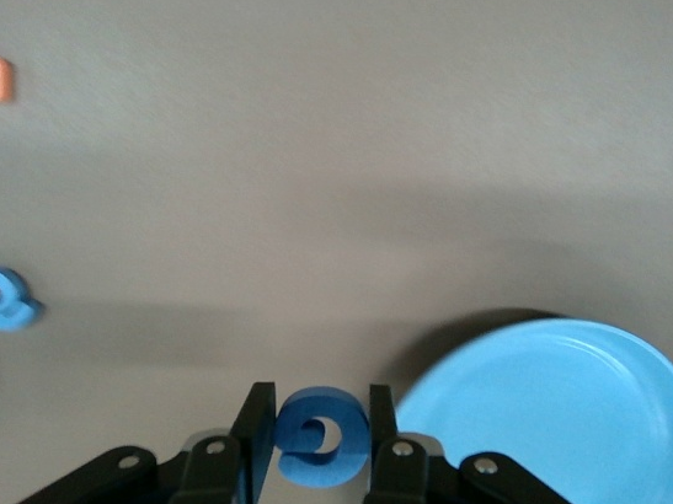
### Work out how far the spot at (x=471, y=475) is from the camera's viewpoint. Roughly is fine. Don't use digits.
Four inches.

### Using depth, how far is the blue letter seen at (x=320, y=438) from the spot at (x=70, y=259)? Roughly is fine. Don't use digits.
Seven inches.

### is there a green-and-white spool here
No.

